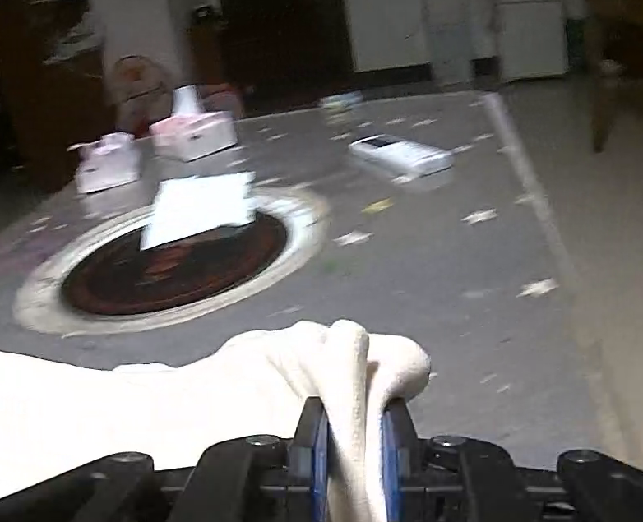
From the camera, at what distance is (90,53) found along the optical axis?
4.000 metres

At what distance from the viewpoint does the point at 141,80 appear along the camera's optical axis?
13.576 feet

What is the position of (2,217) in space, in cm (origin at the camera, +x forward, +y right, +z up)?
(346.1, -200.9, 27.4)

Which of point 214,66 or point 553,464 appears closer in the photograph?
point 553,464

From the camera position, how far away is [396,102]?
1.024m

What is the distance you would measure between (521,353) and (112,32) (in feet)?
14.556

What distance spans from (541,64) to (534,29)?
27.6 cm

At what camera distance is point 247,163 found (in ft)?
2.740

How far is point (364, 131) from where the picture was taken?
0.874 meters

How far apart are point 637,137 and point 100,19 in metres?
3.659

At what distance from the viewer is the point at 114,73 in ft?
13.490

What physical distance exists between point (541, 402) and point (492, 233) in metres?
0.221

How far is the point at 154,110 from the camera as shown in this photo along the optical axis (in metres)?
4.051

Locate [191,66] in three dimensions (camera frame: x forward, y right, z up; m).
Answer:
(4.328, -0.974, 1.448)

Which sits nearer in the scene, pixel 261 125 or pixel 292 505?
pixel 292 505

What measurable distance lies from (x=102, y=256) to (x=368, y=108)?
0.569 meters

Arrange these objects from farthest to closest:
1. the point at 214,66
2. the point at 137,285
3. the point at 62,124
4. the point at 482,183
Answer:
the point at 214,66
the point at 62,124
the point at 482,183
the point at 137,285

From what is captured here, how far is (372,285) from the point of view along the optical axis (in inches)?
17.71

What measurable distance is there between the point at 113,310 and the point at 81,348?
0.062 meters

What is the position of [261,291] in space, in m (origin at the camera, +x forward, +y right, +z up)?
(0.475, -0.047, -0.024)

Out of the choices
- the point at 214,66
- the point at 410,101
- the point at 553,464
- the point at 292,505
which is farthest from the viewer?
the point at 214,66

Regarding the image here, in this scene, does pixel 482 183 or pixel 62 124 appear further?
pixel 62 124

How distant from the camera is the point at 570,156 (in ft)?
8.663
